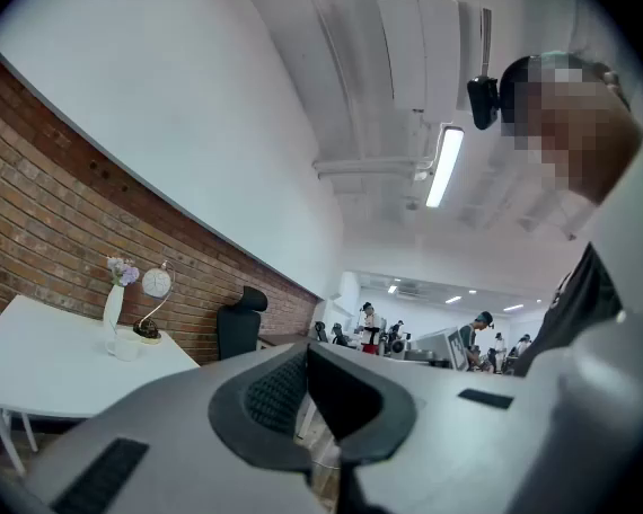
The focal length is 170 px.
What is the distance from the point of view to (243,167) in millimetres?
994

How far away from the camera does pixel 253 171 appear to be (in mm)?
1088

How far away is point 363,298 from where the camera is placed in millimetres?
6047

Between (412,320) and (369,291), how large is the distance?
5.868 ft

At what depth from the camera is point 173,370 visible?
1.497ft

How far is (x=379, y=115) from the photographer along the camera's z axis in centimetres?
152.4

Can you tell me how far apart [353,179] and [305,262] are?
146.1 centimetres

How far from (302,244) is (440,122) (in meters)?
1.911

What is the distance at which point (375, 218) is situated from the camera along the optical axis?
3305 millimetres

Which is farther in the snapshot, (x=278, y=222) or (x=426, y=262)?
(x=426, y=262)

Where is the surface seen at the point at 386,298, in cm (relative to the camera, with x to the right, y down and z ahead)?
(229.6, 144.3, 577.5)

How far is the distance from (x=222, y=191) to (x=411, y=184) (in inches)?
76.89

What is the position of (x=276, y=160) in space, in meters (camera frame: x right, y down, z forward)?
(-0.369, -0.829, 1.311)

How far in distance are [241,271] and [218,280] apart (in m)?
0.237

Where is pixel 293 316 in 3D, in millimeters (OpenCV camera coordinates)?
(-387, 849, 2328)

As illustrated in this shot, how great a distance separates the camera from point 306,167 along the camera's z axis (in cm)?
180.9

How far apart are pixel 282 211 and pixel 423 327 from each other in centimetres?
587.0

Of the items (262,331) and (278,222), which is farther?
(262,331)

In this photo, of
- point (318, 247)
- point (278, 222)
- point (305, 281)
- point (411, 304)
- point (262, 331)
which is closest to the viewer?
point (278, 222)

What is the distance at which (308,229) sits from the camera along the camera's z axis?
81.67 inches

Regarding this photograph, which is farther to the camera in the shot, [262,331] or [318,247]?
[318,247]

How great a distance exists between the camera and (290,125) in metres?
1.391

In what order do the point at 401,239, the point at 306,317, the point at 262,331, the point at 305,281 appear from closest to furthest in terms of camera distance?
the point at 262,331 → the point at 305,281 → the point at 306,317 → the point at 401,239
